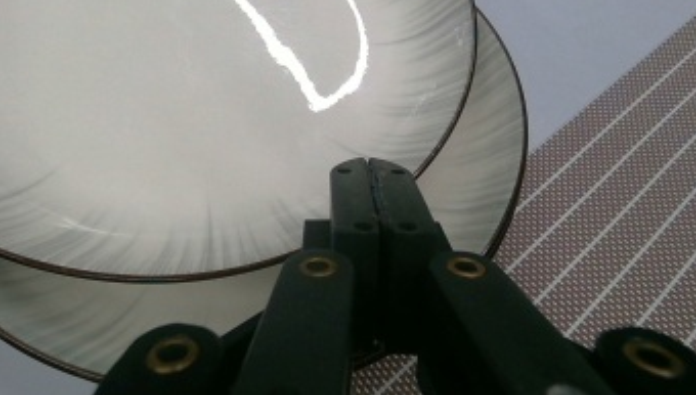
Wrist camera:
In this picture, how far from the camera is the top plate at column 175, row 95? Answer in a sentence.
In this image, the depth of the top plate at column 175, row 95 is roughly 17.0cm.

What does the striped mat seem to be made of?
Woven plastic or fabric

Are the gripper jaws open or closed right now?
The gripper is closed.

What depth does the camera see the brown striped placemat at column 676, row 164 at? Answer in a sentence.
The brown striped placemat at column 676, row 164 is at a depth of 17.5cm.

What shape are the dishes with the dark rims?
They look round.

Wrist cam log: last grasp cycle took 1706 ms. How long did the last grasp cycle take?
1706 ms

